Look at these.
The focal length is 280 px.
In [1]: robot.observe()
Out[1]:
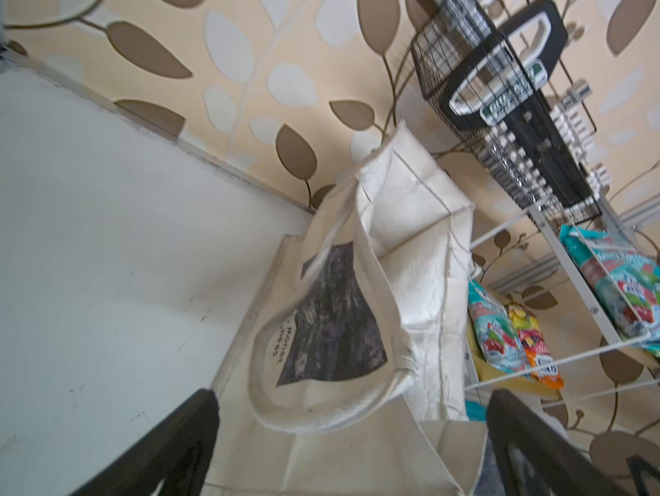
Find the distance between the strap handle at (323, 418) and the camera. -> 16.5 centimetres
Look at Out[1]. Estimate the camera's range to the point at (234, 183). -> 53.5 centimetres
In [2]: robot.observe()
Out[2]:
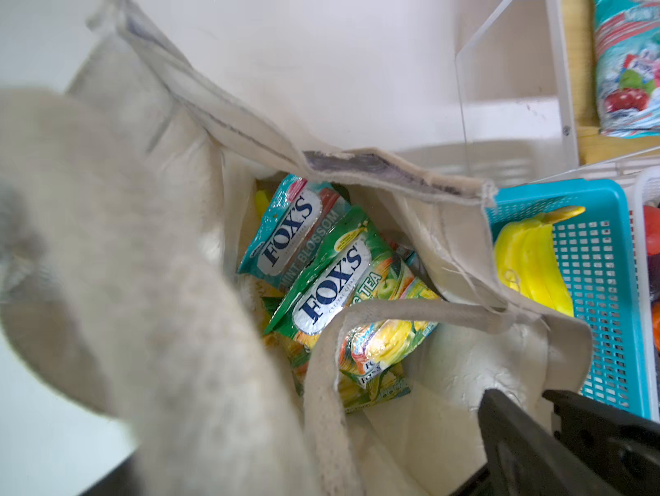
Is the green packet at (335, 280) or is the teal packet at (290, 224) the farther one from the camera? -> the teal packet
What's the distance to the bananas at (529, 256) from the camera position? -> 37.4 centimetres
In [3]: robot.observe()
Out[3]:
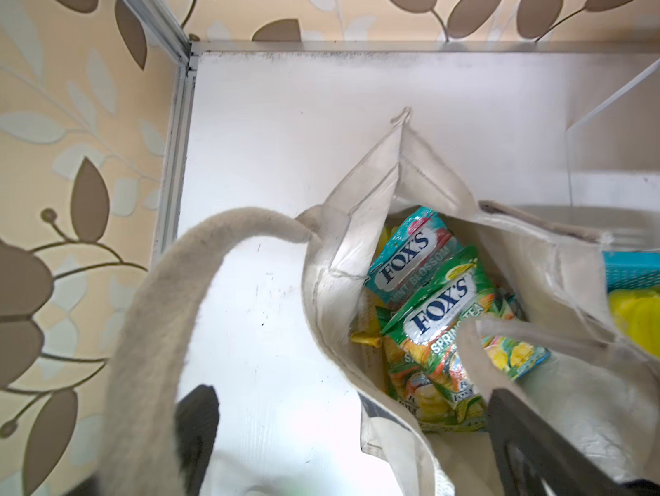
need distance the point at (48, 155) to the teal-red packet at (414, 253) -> 47.6 centimetres
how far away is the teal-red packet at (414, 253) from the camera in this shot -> 34.2 centimetres
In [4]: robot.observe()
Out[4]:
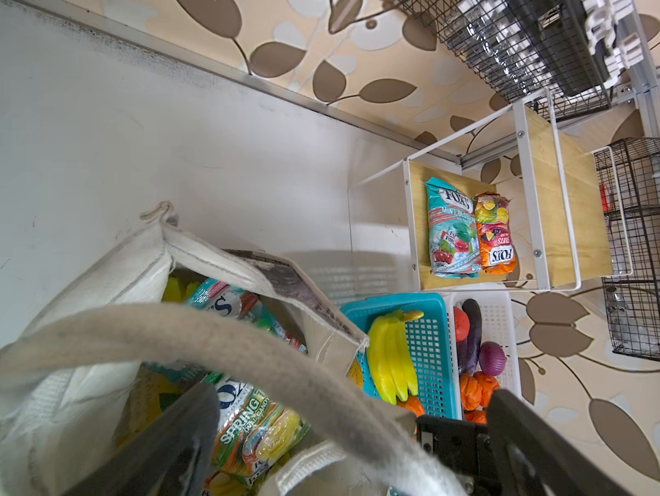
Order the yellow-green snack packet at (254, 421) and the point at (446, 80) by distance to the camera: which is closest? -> the yellow-green snack packet at (254, 421)
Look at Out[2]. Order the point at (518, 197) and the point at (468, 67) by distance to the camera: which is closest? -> the point at (518, 197)
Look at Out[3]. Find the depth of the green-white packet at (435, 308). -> 28.3 centimetres
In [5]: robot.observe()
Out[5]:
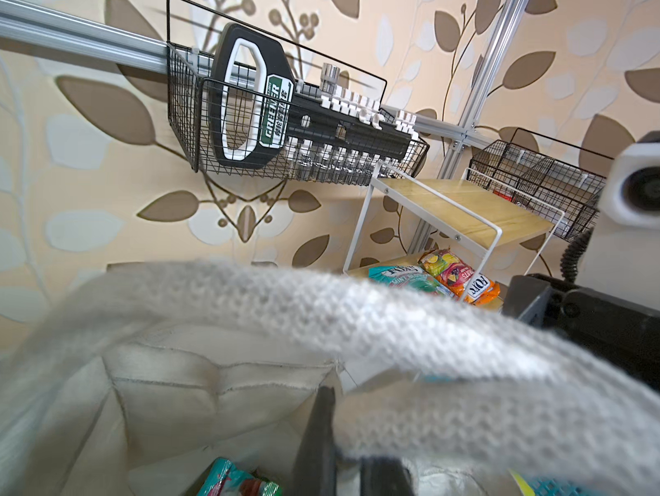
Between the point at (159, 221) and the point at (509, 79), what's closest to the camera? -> the point at (159, 221)
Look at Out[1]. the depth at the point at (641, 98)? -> 45.0 centimetres
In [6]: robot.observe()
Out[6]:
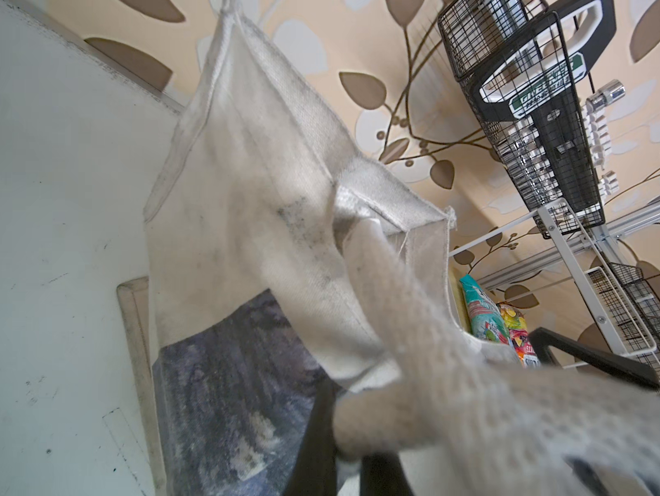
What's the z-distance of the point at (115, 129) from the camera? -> 37.9 centimetres
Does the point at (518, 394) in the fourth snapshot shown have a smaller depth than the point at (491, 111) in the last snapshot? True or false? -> false
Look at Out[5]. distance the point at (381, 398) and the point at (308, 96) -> 34.2 centimetres
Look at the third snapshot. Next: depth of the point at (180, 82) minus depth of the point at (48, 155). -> 19.0 centimetres
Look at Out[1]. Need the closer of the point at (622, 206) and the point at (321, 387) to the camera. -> the point at (321, 387)
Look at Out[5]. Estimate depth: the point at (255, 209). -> 55.9 centimetres
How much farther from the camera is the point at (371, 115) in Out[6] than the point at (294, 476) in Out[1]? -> 24.7 centimetres
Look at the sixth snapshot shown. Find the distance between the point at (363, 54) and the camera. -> 41.1 centimetres
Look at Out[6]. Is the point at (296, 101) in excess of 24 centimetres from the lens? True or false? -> false
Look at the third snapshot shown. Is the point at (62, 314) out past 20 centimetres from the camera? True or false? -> true
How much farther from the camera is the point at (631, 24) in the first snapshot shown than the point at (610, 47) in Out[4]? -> 12.3 centimetres
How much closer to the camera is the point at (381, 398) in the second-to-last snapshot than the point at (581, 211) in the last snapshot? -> 33.5 centimetres
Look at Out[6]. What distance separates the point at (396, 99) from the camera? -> 45.8 centimetres
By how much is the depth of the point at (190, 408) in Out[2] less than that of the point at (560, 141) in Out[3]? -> 36.3 centimetres
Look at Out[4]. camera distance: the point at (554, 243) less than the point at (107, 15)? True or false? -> true
